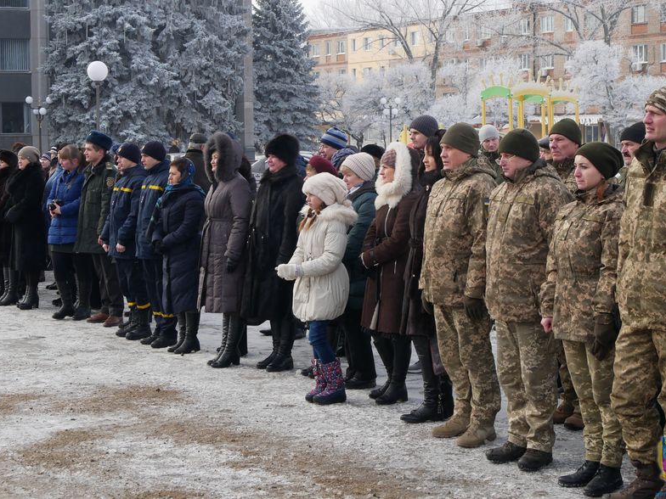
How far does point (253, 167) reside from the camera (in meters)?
30.3

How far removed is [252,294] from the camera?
9.56m

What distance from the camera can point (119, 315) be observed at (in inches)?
480

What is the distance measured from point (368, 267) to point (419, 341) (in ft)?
2.35

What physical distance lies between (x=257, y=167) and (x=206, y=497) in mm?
24482

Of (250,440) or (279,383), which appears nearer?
(250,440)

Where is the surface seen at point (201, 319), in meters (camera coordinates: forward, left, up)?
(12.83, 1.57, -0.84)

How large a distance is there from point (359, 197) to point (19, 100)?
46.2 m

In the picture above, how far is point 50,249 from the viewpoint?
12794mm

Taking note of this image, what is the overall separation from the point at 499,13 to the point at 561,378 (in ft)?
191

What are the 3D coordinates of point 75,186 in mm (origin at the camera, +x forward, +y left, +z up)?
(12601, 3040, 746)

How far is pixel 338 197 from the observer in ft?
27.4

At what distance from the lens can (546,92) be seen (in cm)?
2639

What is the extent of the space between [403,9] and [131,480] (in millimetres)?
64390

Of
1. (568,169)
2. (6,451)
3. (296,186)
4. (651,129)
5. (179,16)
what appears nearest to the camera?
(651,129)

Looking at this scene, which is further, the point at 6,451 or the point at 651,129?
the point at 6,451

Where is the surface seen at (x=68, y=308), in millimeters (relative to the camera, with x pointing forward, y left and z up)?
(12757, 3158, -705)

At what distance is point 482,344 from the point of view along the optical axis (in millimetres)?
6855

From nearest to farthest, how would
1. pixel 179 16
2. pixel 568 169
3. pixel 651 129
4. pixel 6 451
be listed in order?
pixel 651 129 < pixel 6 451 < pixel 568 169 < pixel 179 16

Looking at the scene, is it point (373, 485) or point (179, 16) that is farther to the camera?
point (179, 16)

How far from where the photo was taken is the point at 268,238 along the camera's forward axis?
9519 mm

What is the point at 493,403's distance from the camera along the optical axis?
690cm

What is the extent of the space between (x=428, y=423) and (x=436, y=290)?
1.08 metres
